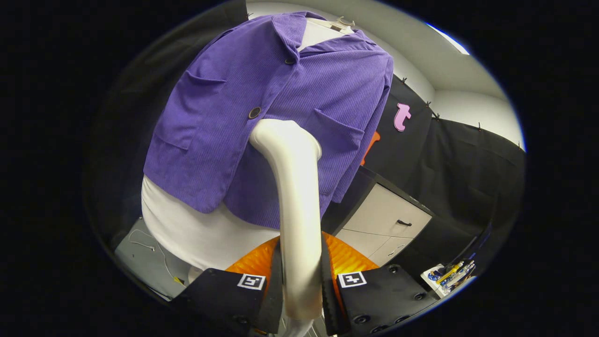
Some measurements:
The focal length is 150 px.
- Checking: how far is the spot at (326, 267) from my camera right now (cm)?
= 8.1
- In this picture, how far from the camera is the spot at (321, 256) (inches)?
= 3.8
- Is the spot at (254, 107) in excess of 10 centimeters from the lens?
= Yep.
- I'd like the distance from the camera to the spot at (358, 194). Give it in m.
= 0.333
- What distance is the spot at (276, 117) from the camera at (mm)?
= 202
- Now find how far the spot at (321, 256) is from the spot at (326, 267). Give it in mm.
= 16
